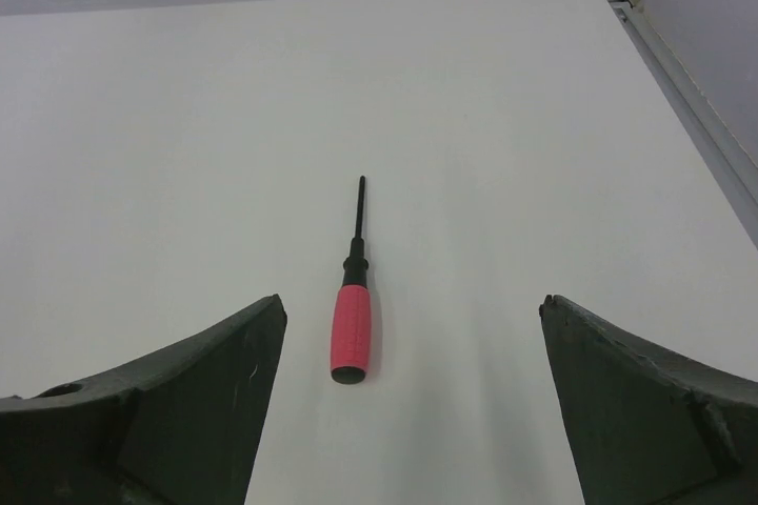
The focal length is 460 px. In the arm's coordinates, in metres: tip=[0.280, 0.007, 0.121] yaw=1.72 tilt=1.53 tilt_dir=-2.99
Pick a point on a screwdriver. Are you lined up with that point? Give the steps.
Screwdriver: at (352, 316)
Going straight down, the gripper lands at: (422, 412)
Error right in the picture ≈ -0.038 m
Error up in the picture ≈ 0.047 m
Picture right, in the arm's axes = (cos(yaw), sin(yaw)) = (cos(1.72), sin(1.72)) = (-0.149, 0.989)
Picture up, in the arm's axes = (-sin(yaw), cos(yaw)) = (-0.989, -0.149)
Move = error right × picture right + error up × picture up = -0.038 × (-0.149, 0.989) + 0.047 × (-0.989, -0.149) = (-0.041, -0.045) m
New position = tip + move = (0.280, 0.007) + (-0.041, -0.045) = (0.239, -0.038) m
Length of the move = √((-0.041)² + (-0.045)²) = 0.061 m
Lined up (within 0.02 m)? 0.061 ≥ 0.02, so no
